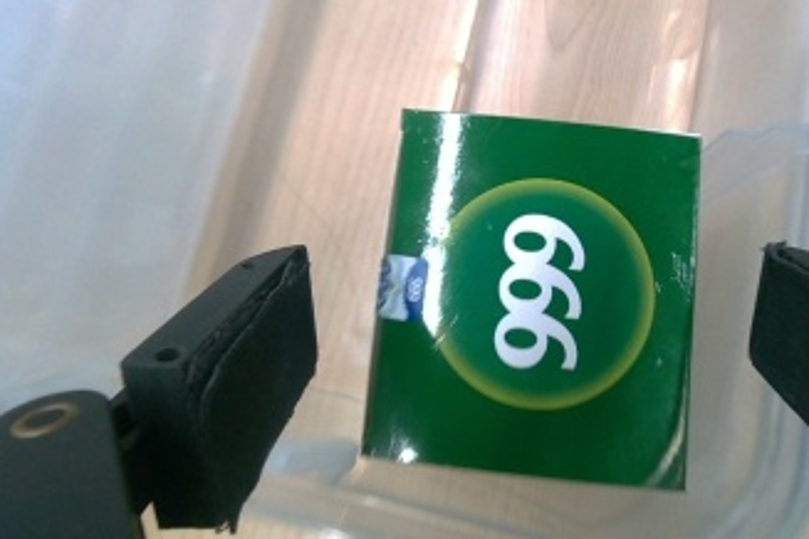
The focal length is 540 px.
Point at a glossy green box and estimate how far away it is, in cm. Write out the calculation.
Position in the image: (530, 384)
Endpoints: (522, 474), (558, 122)
Apparent size = √((558 − 522)² + (474 − 122)²) = 354 px
Actual size ≈ 8.5 cm
Distance = focal length × actual size ÷ apparent size = 540 × 8.5 ÷ 354 = 13.0 cm
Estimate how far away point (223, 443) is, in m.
0.068
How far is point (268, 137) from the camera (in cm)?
22.4
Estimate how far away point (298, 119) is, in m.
0.225
